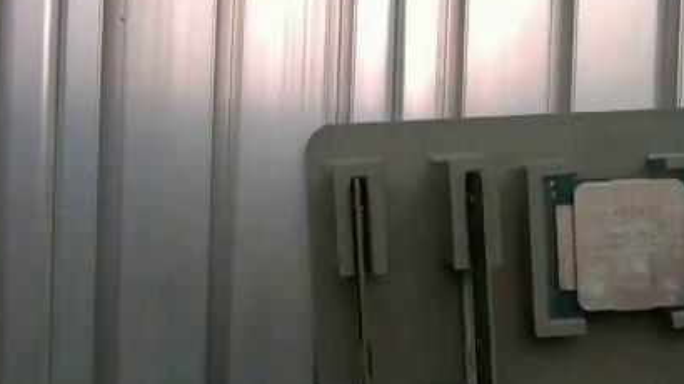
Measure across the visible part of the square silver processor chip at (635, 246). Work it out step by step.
Actual size ≈ 4.3 cm
Edges: (633, 179), (638, 309)
Size in pixels = √((638 − 633)² + (309 − 179)²) = 130 px
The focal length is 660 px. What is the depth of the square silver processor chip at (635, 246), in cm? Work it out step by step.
Depth = focal length × actual size / size in pixels = 660 × 4.3 / 130 = 21.8 cm
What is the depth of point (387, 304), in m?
0.227
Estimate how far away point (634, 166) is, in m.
0.230
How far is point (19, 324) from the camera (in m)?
0.231
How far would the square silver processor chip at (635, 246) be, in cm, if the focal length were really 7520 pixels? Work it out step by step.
Depth = focal length × actual size / size in pixels = 7520 × 4.3 / 130 = 248.7 cm
